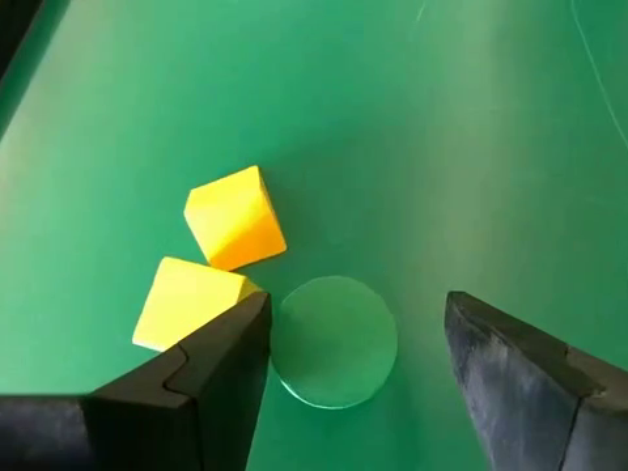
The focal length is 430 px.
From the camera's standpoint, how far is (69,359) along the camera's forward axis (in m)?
0.16

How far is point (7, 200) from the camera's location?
0.19 meters

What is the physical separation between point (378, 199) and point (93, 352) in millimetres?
122

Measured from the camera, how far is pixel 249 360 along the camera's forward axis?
0.08m

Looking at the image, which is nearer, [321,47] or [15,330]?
[15,330]

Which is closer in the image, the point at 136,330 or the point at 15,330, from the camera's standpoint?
the point at 136,330

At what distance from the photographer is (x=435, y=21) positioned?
187 millimetres

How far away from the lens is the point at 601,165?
0.16 meters

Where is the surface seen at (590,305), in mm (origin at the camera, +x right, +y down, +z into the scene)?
(95, 24, 142)

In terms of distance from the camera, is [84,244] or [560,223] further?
[84,244]

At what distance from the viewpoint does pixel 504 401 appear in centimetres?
7.8

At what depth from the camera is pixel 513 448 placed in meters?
0.07

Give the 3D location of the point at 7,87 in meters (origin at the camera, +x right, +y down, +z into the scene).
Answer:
(-0.147, -0.071, 0.206)

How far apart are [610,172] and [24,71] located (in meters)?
0.26

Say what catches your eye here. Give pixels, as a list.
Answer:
- green cylinder (332, 342)

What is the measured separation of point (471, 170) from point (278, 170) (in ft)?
0.25

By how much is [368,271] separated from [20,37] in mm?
211

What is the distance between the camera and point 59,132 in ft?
0.64
